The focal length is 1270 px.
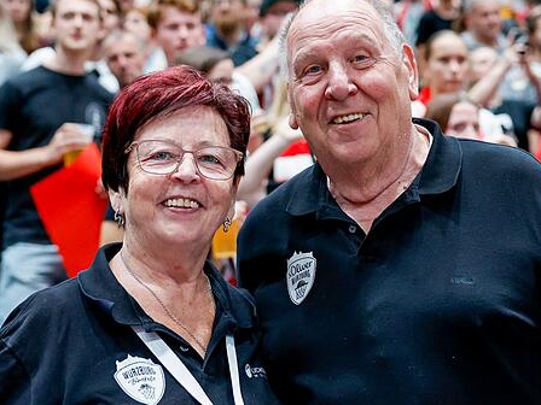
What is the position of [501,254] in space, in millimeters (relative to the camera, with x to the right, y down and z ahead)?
(465, 106, 2546)

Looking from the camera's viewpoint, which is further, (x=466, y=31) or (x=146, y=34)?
(x=466, y=31)

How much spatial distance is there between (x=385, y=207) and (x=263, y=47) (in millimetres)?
5375

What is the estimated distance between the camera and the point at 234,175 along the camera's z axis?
9.06ft

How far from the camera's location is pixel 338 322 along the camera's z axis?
2620 mm

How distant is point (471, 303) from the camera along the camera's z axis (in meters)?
2.51

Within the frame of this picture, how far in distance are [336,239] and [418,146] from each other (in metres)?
0.29

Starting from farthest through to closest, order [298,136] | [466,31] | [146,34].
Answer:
1. [466,31]
2. [146,34]
3. [298,136]

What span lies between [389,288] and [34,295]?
0.72 m

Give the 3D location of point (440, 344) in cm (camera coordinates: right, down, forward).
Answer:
(34, 28, 252)

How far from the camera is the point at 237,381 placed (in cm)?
261

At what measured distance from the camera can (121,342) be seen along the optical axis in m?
2.53

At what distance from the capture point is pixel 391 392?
2531 millimetres

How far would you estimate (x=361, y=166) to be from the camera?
269cm

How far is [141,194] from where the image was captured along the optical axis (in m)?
2.64

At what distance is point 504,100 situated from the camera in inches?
307

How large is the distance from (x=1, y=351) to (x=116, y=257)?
39 cm

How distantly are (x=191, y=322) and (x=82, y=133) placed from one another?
2524 mm

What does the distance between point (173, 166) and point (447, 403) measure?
735 millimetres

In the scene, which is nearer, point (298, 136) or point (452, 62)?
point (298, 136)

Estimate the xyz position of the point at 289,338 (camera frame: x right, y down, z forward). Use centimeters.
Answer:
(4, 29, 270)

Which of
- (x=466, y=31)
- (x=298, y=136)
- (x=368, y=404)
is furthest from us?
(x=466, y=31)
